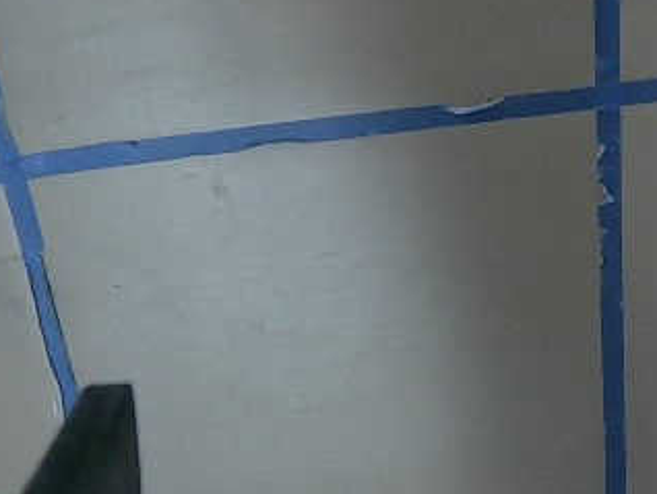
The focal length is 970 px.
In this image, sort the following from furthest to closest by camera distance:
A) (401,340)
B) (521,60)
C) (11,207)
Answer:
(401,340), (11,207), (521,60)

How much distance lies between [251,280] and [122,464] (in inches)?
10.68

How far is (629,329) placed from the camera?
1.380ft

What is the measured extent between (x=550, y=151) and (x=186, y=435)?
204 mm

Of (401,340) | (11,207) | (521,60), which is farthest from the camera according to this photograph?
(401,340)

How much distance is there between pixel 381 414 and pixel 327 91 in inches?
5.96

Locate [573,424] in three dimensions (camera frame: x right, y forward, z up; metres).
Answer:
(0.111, 0.442, -0.080)

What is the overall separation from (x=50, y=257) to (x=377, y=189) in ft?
0.45

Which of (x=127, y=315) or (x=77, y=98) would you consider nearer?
(x=77, y=98)

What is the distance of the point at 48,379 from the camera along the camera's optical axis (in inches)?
17.01

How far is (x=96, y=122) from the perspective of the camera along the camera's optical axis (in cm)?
38.1

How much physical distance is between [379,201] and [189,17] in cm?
10.5

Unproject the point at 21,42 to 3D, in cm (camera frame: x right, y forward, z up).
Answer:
(-11.7, 36.7, 7.8)

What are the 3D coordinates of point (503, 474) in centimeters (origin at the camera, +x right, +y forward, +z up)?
(8.1, 45.3, -10.4)

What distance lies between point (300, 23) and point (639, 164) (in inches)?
5.83

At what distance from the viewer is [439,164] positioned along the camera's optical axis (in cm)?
38.7

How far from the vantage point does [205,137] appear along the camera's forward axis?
383 mm

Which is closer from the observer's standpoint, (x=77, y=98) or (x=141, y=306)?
(x=77, y=98)

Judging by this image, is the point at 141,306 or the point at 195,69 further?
the point at 141,306

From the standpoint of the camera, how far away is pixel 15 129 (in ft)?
1.25

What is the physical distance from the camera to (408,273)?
0.41 m

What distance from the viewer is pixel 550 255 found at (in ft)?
1.33

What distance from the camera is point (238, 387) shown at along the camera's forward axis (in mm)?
433
